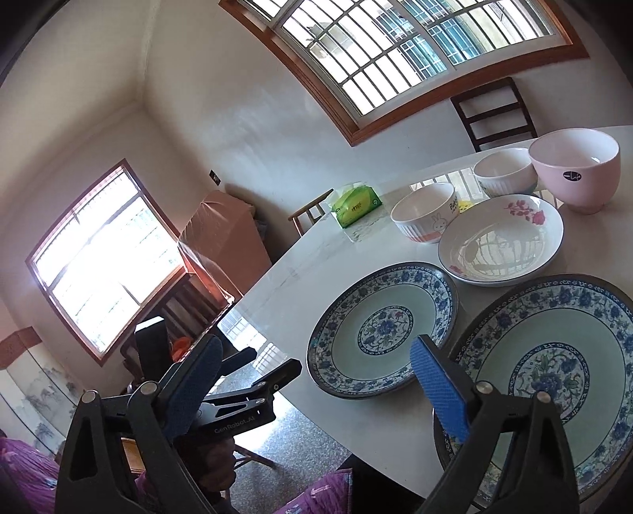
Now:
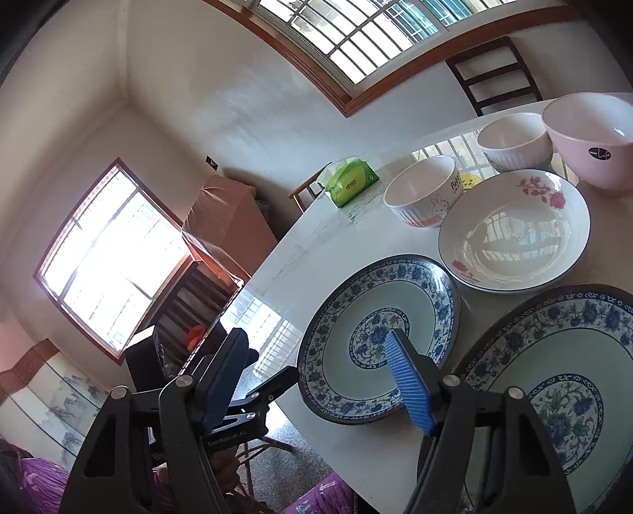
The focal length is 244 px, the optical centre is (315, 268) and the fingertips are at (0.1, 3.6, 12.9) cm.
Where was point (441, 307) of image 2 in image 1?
[441, 301]
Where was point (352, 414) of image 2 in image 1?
[365, 391]
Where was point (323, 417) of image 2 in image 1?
[336, 395]
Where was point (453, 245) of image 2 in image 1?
[449, 253]
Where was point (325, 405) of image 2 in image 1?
[337, 386]
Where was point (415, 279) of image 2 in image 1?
[417, 282]
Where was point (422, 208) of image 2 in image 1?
[424, 224]
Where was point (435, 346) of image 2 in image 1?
[437, 330]
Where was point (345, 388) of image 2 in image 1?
[355, 371]
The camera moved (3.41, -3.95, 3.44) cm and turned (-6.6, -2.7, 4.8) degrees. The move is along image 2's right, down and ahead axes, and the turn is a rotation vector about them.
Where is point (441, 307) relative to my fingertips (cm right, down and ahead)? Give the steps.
In image 1: (441, 301)
Lens distortion: large, but it mostly cancels out here
Without the rotation = (441, 301) rotated by (6.6, 2.7, -4.8) degrees = (456, 262)
Disparity in y = 262 − 307 = -45 px
Pixels from centre = 262 − 268 = -6 px
Depth = (focal length × move down − pixels from centre × move ahead) / disparity = (244 × (-3.95) − (-6) × 3.44) / (-45) = (-963.8 − (-20.64)) / (-45) = -943.16 / (-45) = 21.0 cm
Right of the camera ≈ 12.1 cm
Down from the camera ≈ 3.7 cm
From the fingertips = (right, down, depth) − fingertips = (12.1, 3.7, 21.0) − (0.1, 3.6, 12.9) = (12.0, 0.1, 8.1) cm
Between the fingers? no
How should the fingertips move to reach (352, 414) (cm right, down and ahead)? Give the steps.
In image 1: (365, 391)
Lens distortion: too large to triangulate
Estimated depth ≈ 18.2 cm
Right of the camera ≈ 3.2 cm
Down from the camera ≈ 12.7 cm
From the fingertips = (right, down, depth) − fingertips = (3.2, 12.7, 18.2) − (0.1, 3.6, 12.9) = (3.1, 9.1, 5.3) cm
Between the fingers? no
